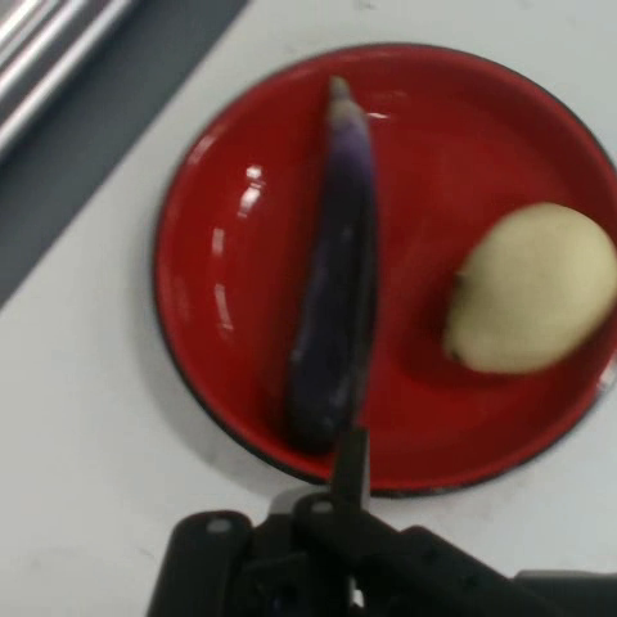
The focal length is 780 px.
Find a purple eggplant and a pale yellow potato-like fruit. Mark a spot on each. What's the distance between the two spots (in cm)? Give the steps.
Purple eggplant: pixel (336, 330), depth ≈ 36.6 cm
Pale yellow potato-like fruit: pixel (537, 286), depth ≈ 34.0 cm
Offset in the image plane ≈ 9.3 cm
Depth offset = 36.6 − 34.0 = 2.6 cm
Distance = √(offset in the image plane² + depth offset²) = √(9.3² + 2.6²) = 9.7 cm
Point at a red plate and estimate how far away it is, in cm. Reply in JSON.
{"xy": [476, 144], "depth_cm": 43.4}
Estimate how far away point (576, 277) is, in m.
0.342
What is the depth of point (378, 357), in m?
0.394
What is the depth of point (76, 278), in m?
0.414
